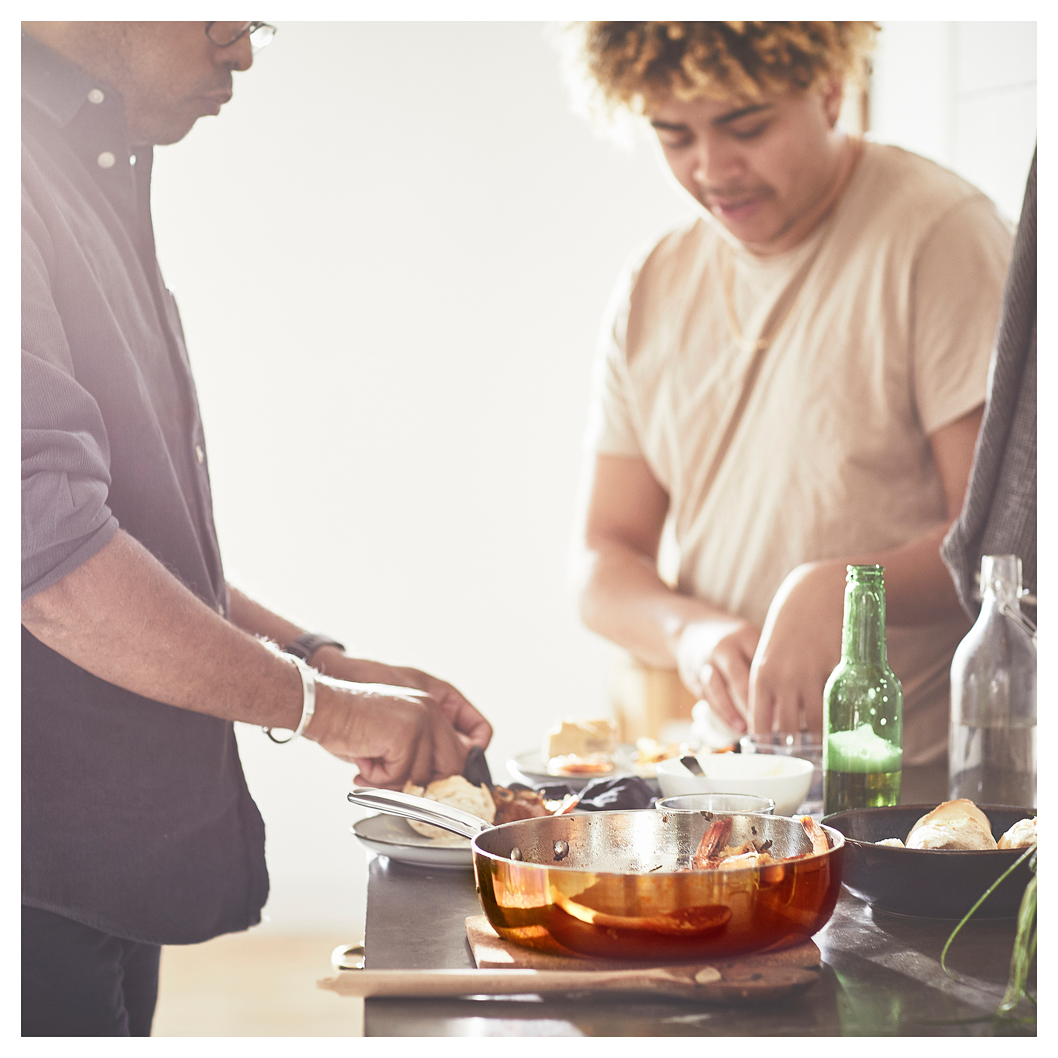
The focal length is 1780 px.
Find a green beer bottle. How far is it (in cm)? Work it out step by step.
Position in the image: (861, 705)
Edge pixels: (859, 807), (865, 566)
Size in the image = √((865 − 859)² + (807 − 566)²) = 241 px
Real size ≈ 18.7 cm
Distance from the camera = focal length × real size ÷ size in the image = 1780 × 18.7 ÷ 241 = 138.1 cm
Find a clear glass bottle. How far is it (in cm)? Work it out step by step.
Position in the image: (994, 696)
Edge pixels: (990, 802), (1001, 554)
Size in the image = √((1001 − 990)² + (802 − 554)²) = 248 px
Real size ≈ 20.0 cm
Distance from the camera = focal length × real size ÷ size in the image = 1780 × 20.0 ÷ 248 = 143.5 cm
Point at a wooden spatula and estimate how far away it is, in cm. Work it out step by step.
Position in the image: (584, 981)
Edge pixels: (321, 985), (817, 976)
Size in the image = √((817 − 321)² + (985 − 976)²) = 496 px
Real size ≈ 29.2 cm
Distance from the camera = focal length × real size ÷ size in the image = 1780 × 29.2 ÷ 496 = 104.8 cm
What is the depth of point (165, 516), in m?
1.464
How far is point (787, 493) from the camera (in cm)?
215.3
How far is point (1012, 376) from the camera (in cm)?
156.3
